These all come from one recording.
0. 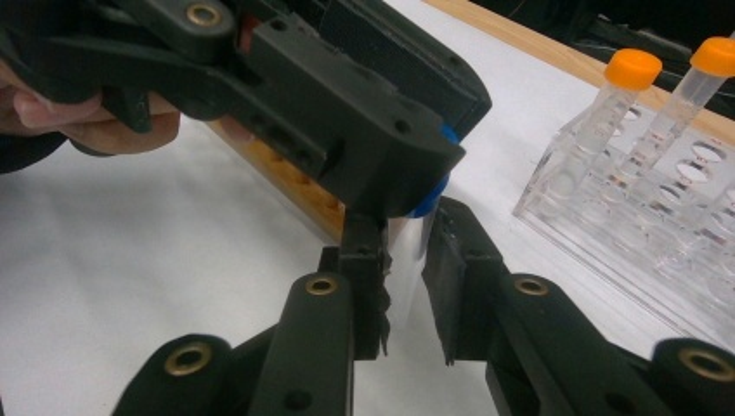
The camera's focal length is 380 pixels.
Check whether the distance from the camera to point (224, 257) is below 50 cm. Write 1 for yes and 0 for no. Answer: 1
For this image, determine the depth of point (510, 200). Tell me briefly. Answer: About 27.8 cm.
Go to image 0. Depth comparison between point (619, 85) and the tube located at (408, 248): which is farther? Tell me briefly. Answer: Point (619, 85), I'd say.
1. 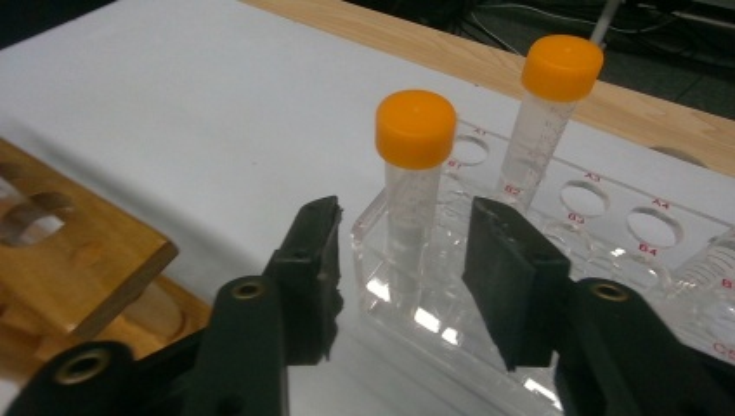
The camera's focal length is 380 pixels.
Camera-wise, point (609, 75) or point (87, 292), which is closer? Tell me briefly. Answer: That's point (87, 292).
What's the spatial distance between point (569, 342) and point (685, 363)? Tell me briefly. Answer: Just about 1.8 cm.
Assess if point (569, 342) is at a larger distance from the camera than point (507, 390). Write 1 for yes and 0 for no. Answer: 0
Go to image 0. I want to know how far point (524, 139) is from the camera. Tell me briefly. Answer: Approximately 32.3 cm.
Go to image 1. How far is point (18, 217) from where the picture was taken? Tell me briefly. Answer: 12.2 cm.
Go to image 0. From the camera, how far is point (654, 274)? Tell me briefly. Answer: 22.4 cm.
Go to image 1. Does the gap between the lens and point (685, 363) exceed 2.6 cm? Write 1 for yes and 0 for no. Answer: 1
